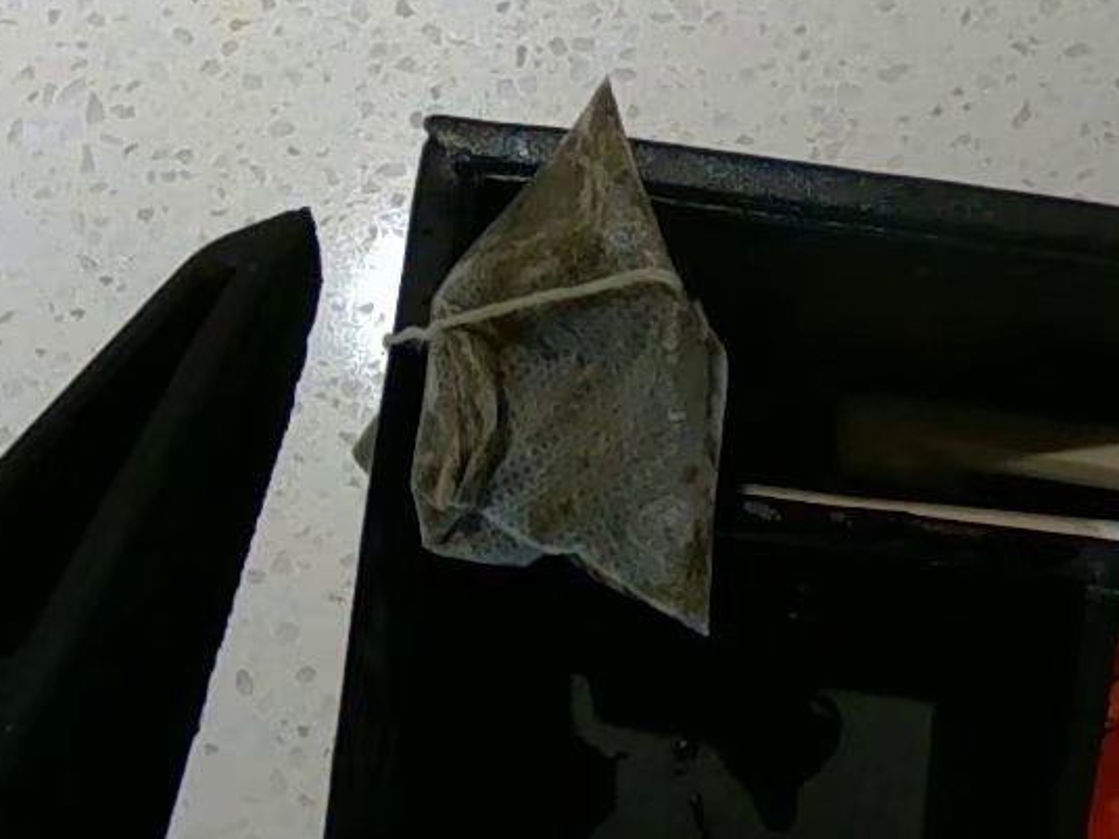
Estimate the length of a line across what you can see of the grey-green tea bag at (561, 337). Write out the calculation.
True size ≈ 4.5 cm
Edge pixels: (545, 555), (578, 116)
Size in the image = √((578 - 545)² + (555 - 116)²) = 440 px
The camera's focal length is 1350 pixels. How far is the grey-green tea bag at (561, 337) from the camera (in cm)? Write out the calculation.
Depth = focal length × true size / size in the image = 1350 × 4.5 / 440 = 13.8 cm
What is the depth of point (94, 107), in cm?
24.3
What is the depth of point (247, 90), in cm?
24.6
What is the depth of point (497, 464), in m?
0.134
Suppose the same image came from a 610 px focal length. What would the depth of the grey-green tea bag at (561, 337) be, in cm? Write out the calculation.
Depth = focal length × true size / size in the image = 610 × 4.5 / 440 = 6.2 cm
